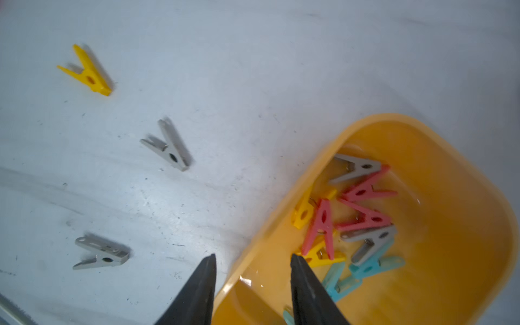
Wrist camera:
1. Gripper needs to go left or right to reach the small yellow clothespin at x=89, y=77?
left
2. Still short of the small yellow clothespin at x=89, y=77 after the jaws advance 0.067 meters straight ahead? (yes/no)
yes
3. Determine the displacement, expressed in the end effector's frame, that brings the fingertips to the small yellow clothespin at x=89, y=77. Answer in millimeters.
left: 177, up: 77, forward: 147
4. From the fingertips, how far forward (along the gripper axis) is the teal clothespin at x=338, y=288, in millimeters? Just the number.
58
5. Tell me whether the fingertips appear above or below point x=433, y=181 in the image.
below
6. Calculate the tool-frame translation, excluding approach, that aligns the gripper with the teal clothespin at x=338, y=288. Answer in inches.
right: 4, down: 4
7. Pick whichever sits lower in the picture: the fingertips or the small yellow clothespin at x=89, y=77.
the fingertips
